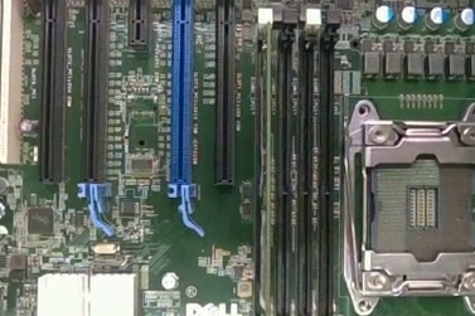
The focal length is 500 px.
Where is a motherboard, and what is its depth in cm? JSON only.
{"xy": [233, 127], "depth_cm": 24.0}
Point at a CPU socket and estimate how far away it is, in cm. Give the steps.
Pixel: (423, 222)
Edge pixels: (427, 122), (427, 296)
Apparent span = 296 - 122 = 174 px
Real span ≈ 8.4 cm
Depth = focal length · real span / apparent span = 500 · 8.4 / 174 = 24.1 cm
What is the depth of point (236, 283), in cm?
23.8
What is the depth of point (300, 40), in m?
0.24
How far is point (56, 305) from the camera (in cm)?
22.6
